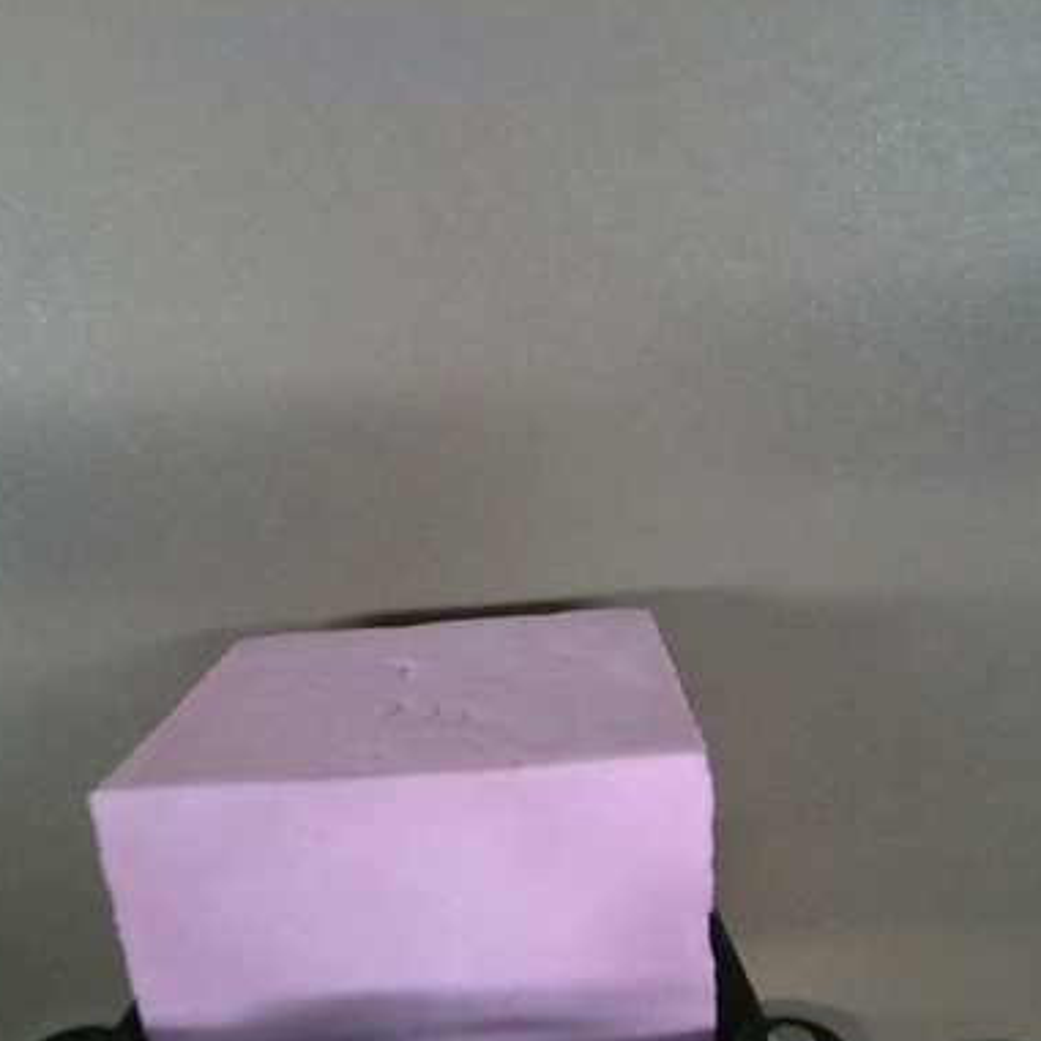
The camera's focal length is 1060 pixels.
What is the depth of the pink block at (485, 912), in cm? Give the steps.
True span: about 6.2 cm
Endpoints: (121, 941), (712, 895)
Span in the image = sqrt((712 - 121)^2 + (941 - 895)^2) = 593 px
Depth = focal length * true span / span in the image = 1060 * 6.2 / 593 = 11.1 cm
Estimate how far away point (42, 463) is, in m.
0.176
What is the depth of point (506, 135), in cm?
16.3
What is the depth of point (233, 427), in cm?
17.4
